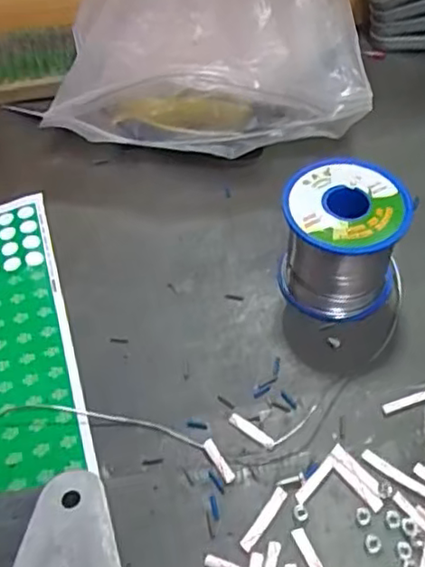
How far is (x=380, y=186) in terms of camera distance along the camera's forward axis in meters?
0.33

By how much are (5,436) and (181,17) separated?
0.28m

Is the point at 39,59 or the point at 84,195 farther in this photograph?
the point at 39,59

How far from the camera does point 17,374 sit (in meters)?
0.34

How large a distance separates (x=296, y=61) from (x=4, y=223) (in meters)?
0.21

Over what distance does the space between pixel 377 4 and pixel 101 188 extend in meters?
0.27

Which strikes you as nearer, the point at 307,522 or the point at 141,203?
the point at 307,522

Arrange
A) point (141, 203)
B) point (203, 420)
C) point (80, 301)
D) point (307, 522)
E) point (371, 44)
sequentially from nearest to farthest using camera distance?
point (307, 522)
point (203, 420)
point (80, 301)
point (141, 203)
point (371, 44)

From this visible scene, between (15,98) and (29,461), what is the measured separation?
0.934 feet

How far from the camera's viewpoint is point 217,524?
0.29 meters

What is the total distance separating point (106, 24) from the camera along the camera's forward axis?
41.4 centimetres

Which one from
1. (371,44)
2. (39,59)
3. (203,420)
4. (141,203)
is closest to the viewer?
(203,420)

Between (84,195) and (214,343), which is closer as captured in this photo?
(214,343)

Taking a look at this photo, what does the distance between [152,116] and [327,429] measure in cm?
24.4

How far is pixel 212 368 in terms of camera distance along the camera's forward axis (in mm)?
339

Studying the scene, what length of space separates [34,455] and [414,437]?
0.18m

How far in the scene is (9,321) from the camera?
35.7 cm

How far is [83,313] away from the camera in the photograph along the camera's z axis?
36.0 centimetres

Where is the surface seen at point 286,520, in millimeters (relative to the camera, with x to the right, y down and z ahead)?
(33, 106, 286)

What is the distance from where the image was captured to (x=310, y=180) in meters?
0.34

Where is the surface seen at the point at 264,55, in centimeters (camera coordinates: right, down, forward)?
(3.3, -14.5, 39.3)

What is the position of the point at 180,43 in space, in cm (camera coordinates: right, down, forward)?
(-2.1, -15.6, 40.5)

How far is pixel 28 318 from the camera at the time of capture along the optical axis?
1.172ft
